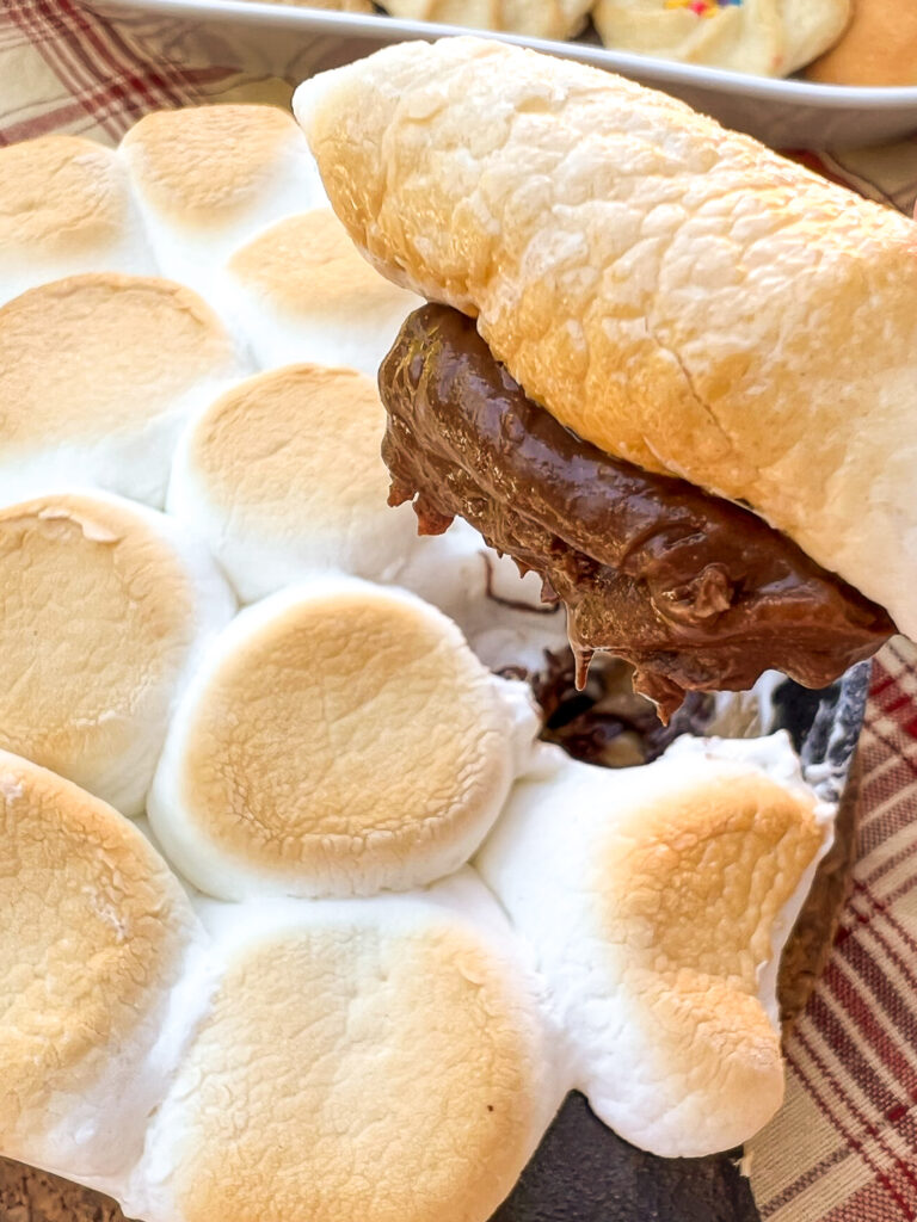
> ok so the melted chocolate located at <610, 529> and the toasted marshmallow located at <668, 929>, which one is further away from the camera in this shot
The toasted marshmallow
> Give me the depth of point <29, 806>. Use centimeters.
20 centimeters
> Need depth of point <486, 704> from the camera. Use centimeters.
21 centimeters
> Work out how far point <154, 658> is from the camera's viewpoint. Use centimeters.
21 centimeters
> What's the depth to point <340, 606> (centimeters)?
21 centimeters
